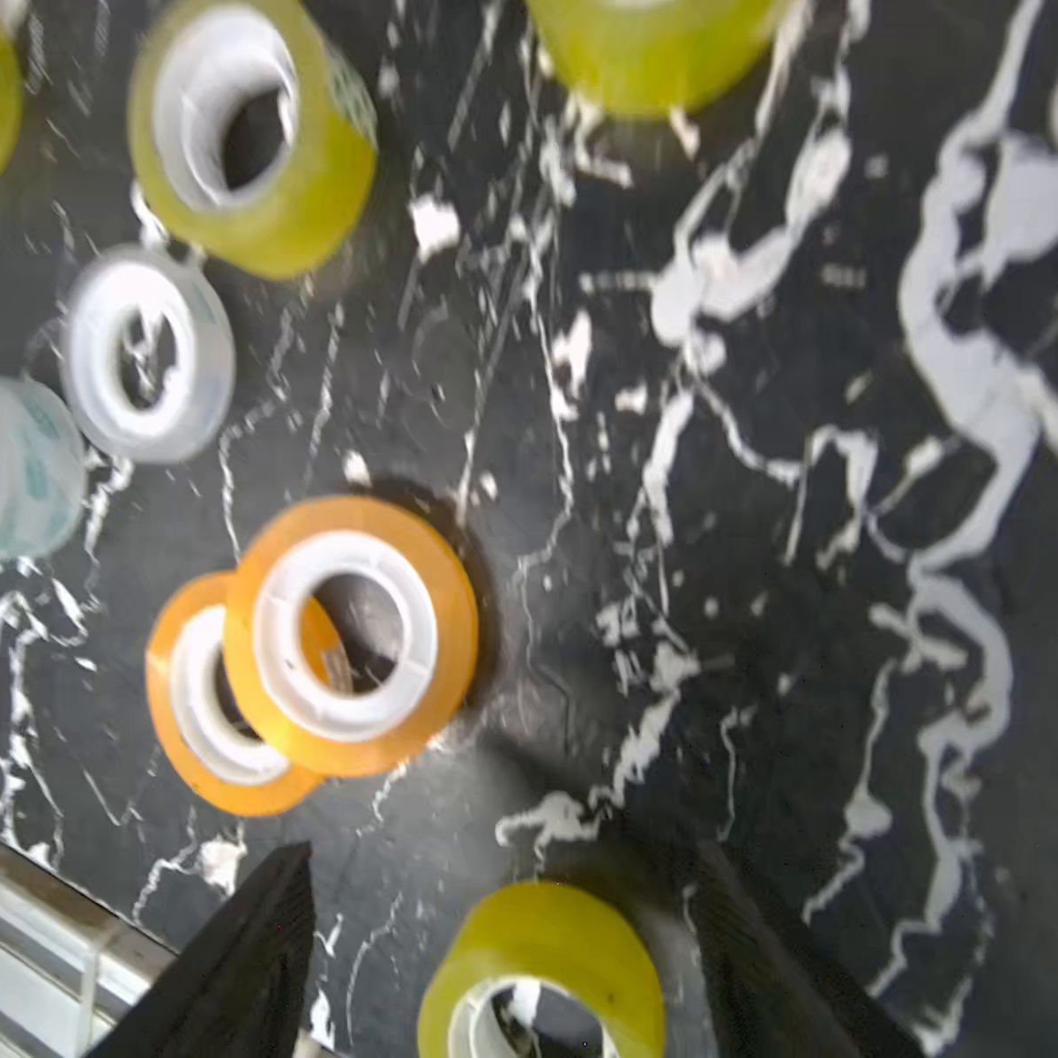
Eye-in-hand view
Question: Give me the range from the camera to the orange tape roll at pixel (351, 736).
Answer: 12.3 centimeters.

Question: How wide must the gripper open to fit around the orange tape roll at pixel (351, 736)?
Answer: 5.4 centimeters.

